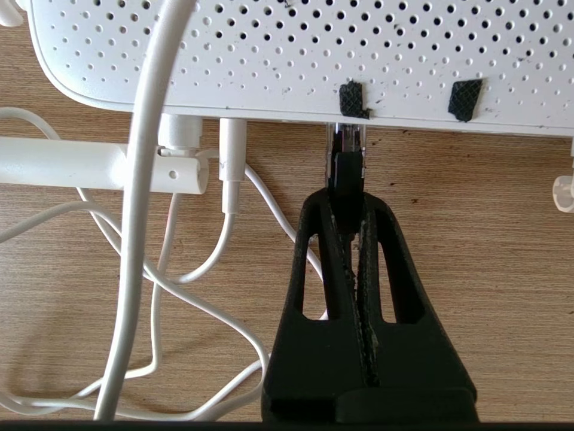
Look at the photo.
Query: how much further back is the spot at <296, 142> compared to the spot at <360, 55>
No need to be exact.
Result: 4 cm
Query: At what distance from the camera does the spot at <82, 164> appear? No need to be exact.
Result: 12 cm
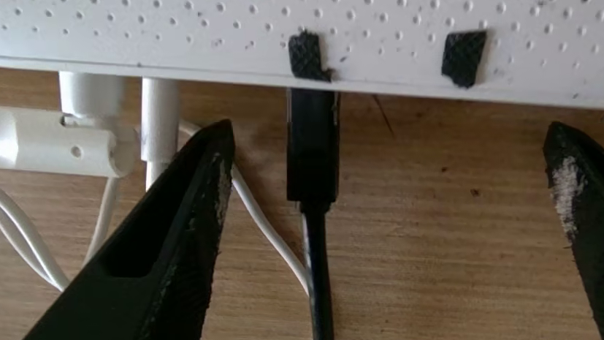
Query: At what distance from the camera does the spot at <479, 243> appear? No need to be exact.
Result: 13 cm
